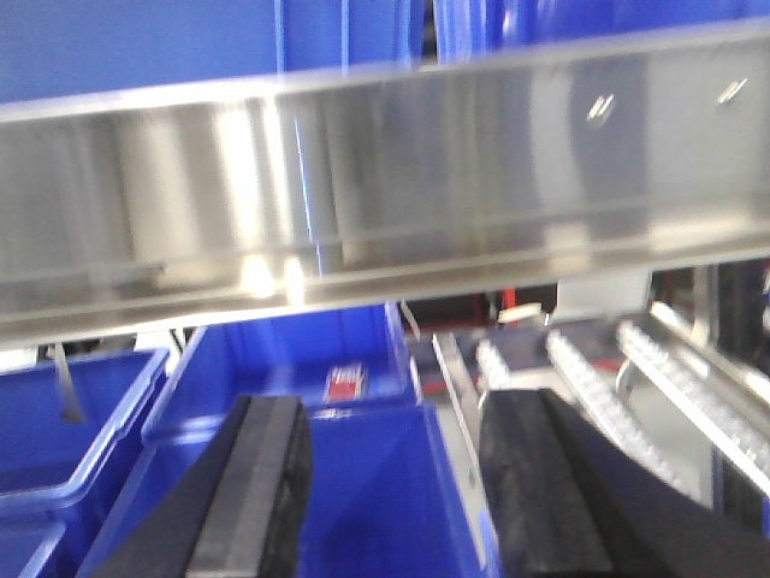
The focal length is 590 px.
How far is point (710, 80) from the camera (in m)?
0.25
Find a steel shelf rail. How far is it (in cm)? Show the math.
Position in the image: (385, 182)
Edges: (371, 75), (397, 296)
Size in the image = √((397 - 371)² + (296 - 75)²) = 223 px
Actual size ≈ 10.1 cm
Depth = focal length × actual size / size in the image = 590 × 10.1 / 223 = 26.7 cm
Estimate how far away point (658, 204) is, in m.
0.27
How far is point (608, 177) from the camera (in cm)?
26.4
